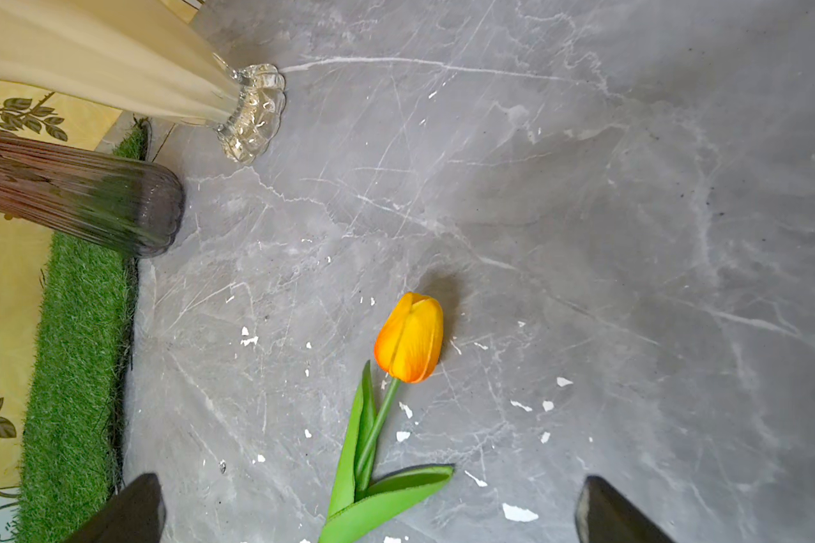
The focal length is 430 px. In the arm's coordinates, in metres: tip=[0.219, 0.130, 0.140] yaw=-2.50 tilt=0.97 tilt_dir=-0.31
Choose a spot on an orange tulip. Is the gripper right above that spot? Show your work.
Orange tulip: pixel (406, 347)
Spot straight below the gripper: (560, 439)
Offset right in the image ≈ -0.064 m
Offset up in the image ≈ 0.039 m
Image right, in the arm's axes = (cos(yaw), sin(yaw)) = (cos(-2.50), sin(-2.50)) = (-0.801, -0.598)
Image up, in the arm's axes = (-sin(yaw), cos(yaw)) = (0.598, -0.801)
Move = offset right × image right + offset up × image up = -0.064 × (-0.801, -0.598) + 0.039 × (0.598, -0.801) = (0.075, 0.007) m
Goal = tip + move = (0.219, 0.130) + (0.075, 0.007) = (0.294, 0.137) m
Distance to move = √(0.075² + 0.007²) = 0.075 m
Lined up (within 0.02 m)? 0.075 ≥ 0.02, so no
